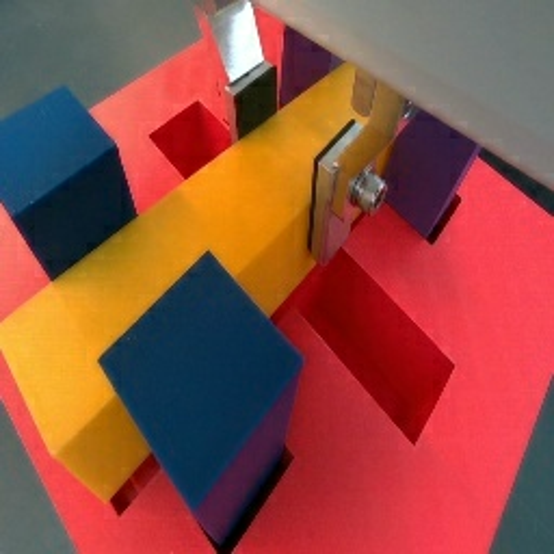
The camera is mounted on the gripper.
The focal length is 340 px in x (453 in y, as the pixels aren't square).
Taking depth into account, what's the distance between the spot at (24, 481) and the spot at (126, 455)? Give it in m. 0.095
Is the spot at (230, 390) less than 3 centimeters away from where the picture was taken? No.
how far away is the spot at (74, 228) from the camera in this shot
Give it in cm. 9.7
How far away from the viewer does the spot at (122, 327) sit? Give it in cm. 9.4
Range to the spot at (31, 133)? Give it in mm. 94
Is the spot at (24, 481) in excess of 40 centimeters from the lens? No.
